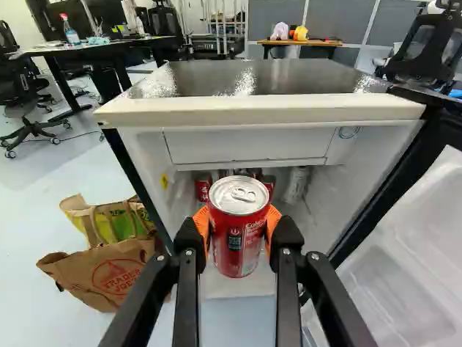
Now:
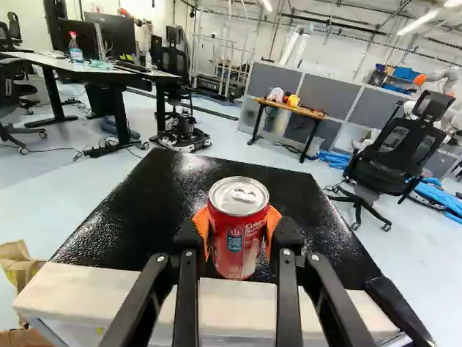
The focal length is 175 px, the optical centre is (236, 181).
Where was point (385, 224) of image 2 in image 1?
hidden
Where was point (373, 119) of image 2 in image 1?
[394, 36]
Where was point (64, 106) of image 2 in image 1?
[76, 98]
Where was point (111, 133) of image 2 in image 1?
hidden
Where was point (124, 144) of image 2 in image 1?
hidden
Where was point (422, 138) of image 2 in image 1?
[450, 33]
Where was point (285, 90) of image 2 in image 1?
[290, 24]
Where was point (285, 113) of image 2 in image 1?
[294, 50]
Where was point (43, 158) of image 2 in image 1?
[74, 144]
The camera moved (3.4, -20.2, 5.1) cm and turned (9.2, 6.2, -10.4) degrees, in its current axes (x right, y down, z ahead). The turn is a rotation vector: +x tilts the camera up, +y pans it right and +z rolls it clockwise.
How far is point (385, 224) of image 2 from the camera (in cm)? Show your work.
Same point in image 1: hidden, so can't triangulate
Depth by eye: about 171.6 cm
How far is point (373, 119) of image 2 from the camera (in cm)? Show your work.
Same point in image 1: (394, 36)
Lens distortion: too large to triangulate
Depth by eye: about 256.8 cm
